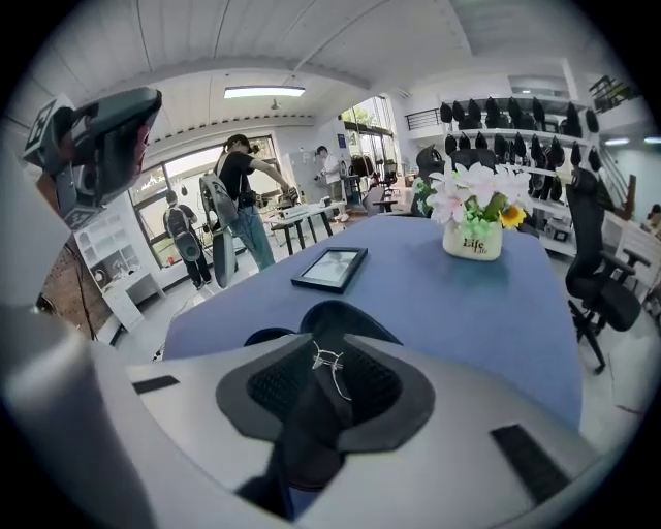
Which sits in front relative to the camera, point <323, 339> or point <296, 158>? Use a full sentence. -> Looking at point <323, 339> and point <296, 158>, the camera sits closer to point <323, 339>.
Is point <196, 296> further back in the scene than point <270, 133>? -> nope
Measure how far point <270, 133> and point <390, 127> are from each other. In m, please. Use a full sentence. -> As the crow flies, point <270, 133> to point <390, 127> is 4.89 m.
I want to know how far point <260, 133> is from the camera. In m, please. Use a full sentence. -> Point <260, 133> appears at a camera distance of 3.14 m.
